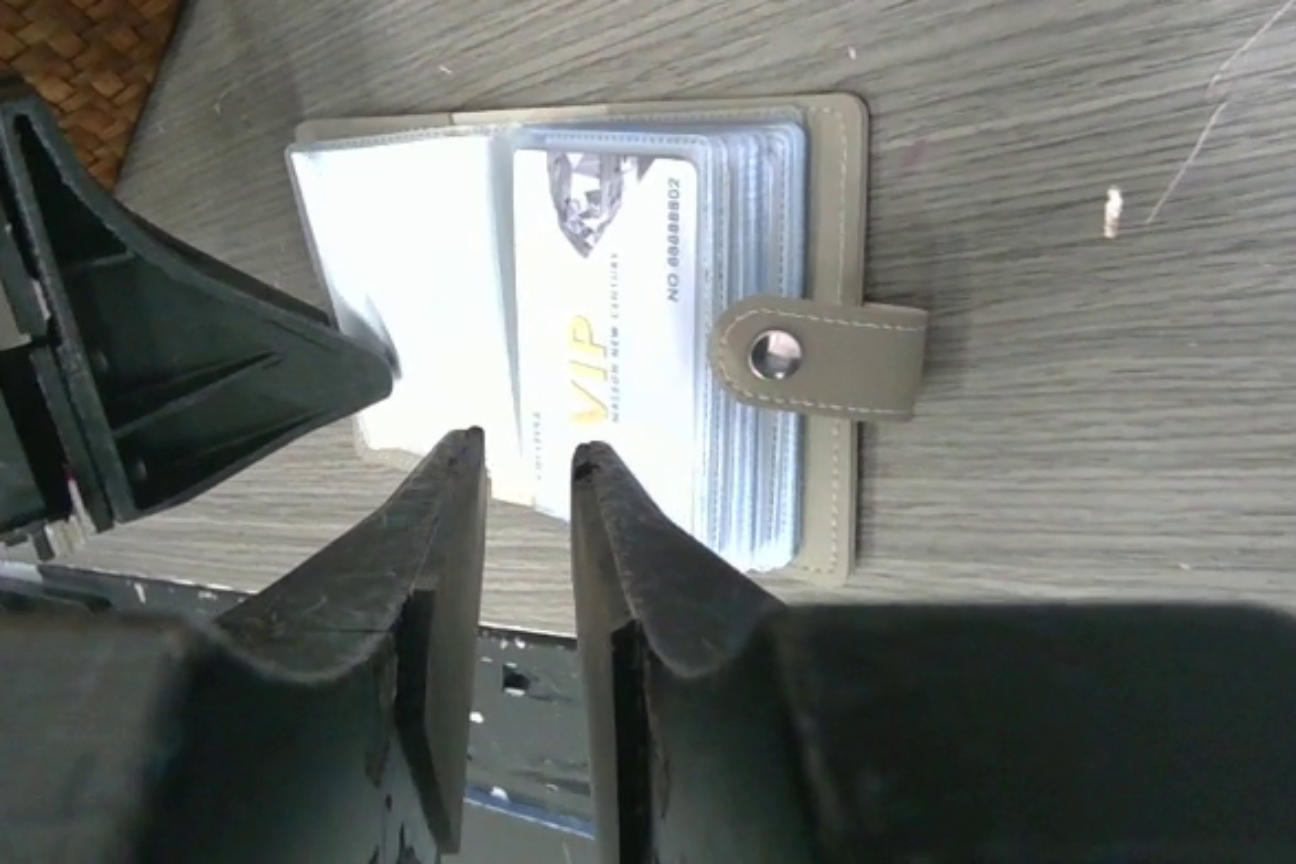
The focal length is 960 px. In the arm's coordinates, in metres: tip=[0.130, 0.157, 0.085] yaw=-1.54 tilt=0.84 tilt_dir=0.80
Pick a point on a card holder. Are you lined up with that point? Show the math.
Card holder: at (818, 355)
Where the gripper would land if lowered straight down: (703, 367)
Error right in the image ≈ 0.023 m
Error up in the image ≈ 0.007 m
Image right, in the arm's axes = (cos(yaw), sin(yaw)) = (cos(-1.54), sin(-1.54)) = (0.031, -1.000)
Image up, in the arm's axes = (-sin(yaw), cos(yaw)) = (1.000, 0.031)
Move = error right · image right + error up · image up = 0.023 · (0.031, -1.000) + 0.007 · (1.000, 0.031) = (0.008, -0.023) m
Target = tip + move = (0.130, 0.157) + (0.008, -0.023) = (0.138, 0.134) m
Distance to move = √(0.008² + (-0.023)²) = 0.024 m
Lined up (within 0.02 m)? 0.024 ≥ 0.02, so no
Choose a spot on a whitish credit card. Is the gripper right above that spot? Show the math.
Whitish credit card: at (611, 351)
Where the gripper would land if lowered straight down: (703, 367)
Error right in the image ≈ -0.023 m
Error up in the image ≈ -0.001 m
Image right, in the arm's axes = (cos(yaw), sin(yaw)) = (cos(-1.54), sin(-1.54)) = (0.031, -1.000)
Image up, in the arm's axes = (-sin(yaw), cos(yaw)) = (1.000, 0.031)
Move = error right · image right + error up · image up = -0.023 · (0.031, -1.000) + (-0.001) · (1.000, 0.031) = (-0.002, 0.023) m
Target = tip + move = (0.130, 0.157) + (-0.002, 0.023) = (0.128, 0.180) m
Distance to move = √((-0.002)² + 0.023²) = 0.023 m
Lined up (within 0.02 m)? 0.023 ≥ 0.02, so no
